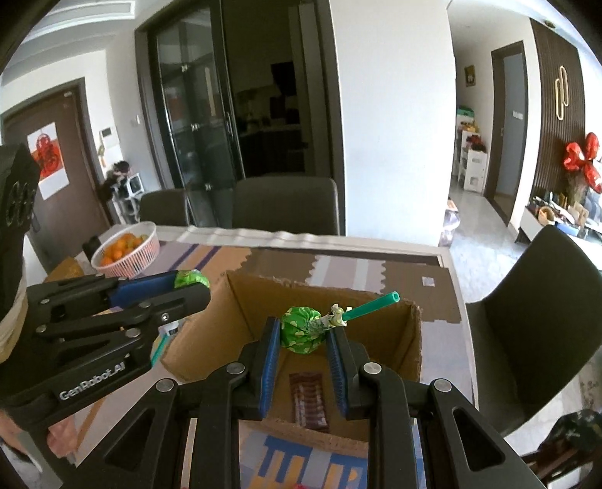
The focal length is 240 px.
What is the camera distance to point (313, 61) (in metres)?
1.07

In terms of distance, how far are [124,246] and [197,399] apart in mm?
729

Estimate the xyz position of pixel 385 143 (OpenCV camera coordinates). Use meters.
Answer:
(0.432, -0.526, 1.089)

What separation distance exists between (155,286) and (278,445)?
24.8 centimetres

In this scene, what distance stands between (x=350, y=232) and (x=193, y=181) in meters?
1.34

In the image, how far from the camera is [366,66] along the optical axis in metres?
0.89

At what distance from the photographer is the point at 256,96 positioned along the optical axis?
2.99 metres

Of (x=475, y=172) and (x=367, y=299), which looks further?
(x=475, y=172)

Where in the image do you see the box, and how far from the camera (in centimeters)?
(413, 341), 19.3 centimeters

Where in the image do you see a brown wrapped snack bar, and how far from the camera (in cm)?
[308, 399], 26.5 cm

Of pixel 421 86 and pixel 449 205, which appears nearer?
pixel 421 86

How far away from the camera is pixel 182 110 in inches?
56.98

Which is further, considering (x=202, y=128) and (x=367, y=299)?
(x=202, y=128)

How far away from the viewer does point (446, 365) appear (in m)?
0.28

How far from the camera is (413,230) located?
1.30m

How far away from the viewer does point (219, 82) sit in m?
1.24

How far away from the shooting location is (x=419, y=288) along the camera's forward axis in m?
0.42

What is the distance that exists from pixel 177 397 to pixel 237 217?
774 millimetres

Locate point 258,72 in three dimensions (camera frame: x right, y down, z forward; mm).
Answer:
(-608, -2495, 2740)
